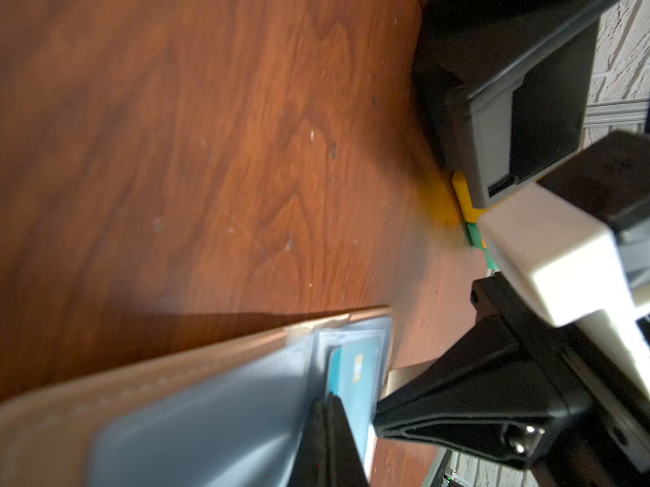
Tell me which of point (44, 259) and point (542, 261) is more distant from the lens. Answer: point (542, 261)
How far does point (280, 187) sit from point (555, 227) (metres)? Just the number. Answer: 0.081
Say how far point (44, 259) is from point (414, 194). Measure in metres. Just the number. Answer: 0.164
